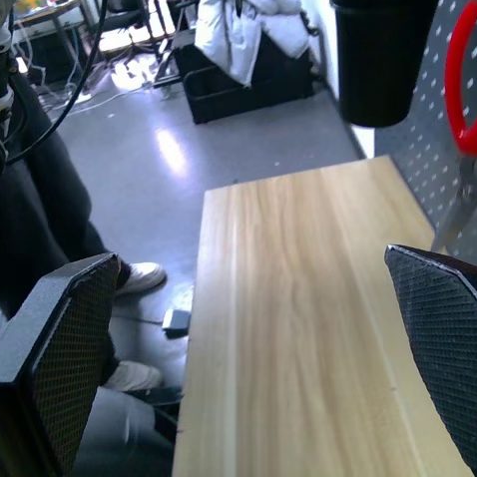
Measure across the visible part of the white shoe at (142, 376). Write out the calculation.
True span ≈ 14.5 cm
Edges: (111, 376), (162, 376)
Apparent span = 162 − 111 = 51 px
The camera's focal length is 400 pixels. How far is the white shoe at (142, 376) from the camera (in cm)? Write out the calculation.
Distance = focal length × true span / apparent span = 400 × 14.5 / 51 = 113.7 cm
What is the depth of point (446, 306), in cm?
7.7
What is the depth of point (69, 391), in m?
0.069
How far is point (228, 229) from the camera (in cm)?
55.7
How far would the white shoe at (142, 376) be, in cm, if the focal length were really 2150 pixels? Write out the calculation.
Distance = focal length × true span / apparent span = 2150 × 14.5 / 51 = 611.3 cm
